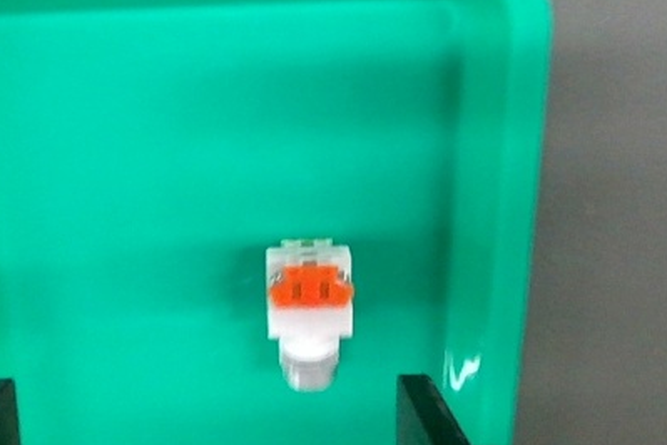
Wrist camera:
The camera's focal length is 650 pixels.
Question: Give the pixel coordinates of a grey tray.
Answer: not visible

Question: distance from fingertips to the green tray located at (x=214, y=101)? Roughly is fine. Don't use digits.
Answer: fifteen centimetres

